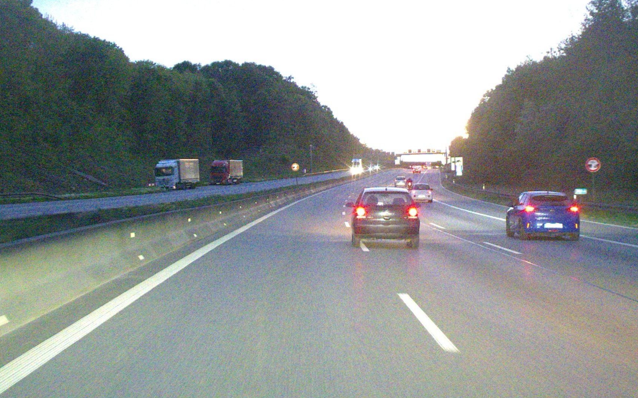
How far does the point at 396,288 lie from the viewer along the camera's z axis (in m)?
19.1

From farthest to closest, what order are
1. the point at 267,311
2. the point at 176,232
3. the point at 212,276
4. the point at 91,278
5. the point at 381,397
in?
the point at 176,232 > the point at 212,276 > the point at 91,278 > the point at 267,311 > the point at 381,397

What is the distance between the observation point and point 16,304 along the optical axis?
1311 centimetres

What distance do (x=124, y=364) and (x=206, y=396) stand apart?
1.75 metres

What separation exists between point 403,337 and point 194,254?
13864mm

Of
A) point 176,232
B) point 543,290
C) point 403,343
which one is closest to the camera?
point 403,343

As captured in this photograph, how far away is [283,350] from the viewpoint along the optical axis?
39.4 ft

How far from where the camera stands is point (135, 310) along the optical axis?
1532 centimetres

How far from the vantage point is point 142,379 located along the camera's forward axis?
33.2 ft

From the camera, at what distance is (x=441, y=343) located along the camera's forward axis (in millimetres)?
12618

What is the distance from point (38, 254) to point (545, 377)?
6384mm

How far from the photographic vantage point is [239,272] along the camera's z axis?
2201 centimetres

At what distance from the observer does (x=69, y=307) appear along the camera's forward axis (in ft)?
50.0

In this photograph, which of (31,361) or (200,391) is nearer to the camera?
(200,391)

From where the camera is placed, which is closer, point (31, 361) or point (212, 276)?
point (31, 361)

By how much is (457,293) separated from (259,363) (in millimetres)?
7909

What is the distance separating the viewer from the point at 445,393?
9656mm

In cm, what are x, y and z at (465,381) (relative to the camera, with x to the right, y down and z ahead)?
(115, 143, 1018)

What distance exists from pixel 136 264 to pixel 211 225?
49.5 ft

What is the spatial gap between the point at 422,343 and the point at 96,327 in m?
3.48

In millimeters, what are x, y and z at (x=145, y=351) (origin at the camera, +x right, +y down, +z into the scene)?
(-1582, 1384, 11788)

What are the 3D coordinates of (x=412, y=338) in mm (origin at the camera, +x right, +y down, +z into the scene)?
(950, 1400, 13127)

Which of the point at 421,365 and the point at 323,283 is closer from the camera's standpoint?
the point at 421,365
